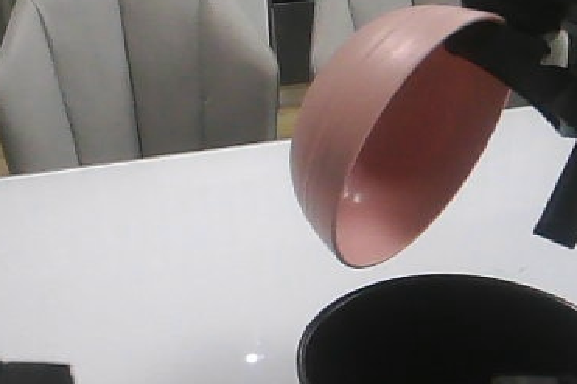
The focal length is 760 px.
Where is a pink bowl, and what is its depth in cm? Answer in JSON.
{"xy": [391, 136], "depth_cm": 41.2}
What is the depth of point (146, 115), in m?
1.395
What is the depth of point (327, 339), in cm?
44.7
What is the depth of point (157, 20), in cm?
135.3
